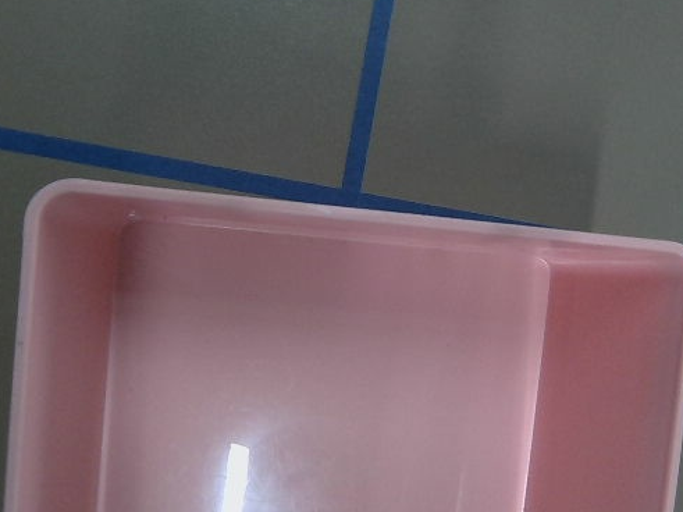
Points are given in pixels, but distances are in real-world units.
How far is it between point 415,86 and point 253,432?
19.2 cm

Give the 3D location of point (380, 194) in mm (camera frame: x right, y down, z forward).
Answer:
(20, -31, 328)

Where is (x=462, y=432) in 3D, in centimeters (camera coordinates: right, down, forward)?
(6.4, 9.3, 33.8)

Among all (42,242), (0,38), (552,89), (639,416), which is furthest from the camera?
(552,89)

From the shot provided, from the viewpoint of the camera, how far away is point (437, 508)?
33.8 centimetres

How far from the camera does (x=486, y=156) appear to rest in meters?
0.335

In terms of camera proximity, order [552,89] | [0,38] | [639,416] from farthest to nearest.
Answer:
[552,89]
[0,38]
[639,416]

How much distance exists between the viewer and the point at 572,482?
309 mm

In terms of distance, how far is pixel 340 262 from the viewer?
1.064 feet

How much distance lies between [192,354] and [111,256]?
0.199 ft

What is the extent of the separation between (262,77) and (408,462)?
21.0 centimetres

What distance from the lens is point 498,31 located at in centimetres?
33.2

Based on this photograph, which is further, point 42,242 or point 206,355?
point 206,355

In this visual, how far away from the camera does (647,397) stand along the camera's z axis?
264 mm

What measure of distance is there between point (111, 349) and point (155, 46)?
0.146 metres

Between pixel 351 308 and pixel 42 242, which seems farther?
pixel 351 308

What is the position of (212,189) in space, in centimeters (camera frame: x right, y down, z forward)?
(-6.3, -3.2, 31.6)

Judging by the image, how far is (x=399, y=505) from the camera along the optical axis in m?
0.335

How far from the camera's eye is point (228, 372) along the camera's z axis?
1.046ft

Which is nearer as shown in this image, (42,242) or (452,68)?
(42,242)

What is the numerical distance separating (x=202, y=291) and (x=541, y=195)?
18.3 centimetres

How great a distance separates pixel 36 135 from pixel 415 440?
239 millimetres

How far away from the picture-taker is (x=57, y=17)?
0.301m
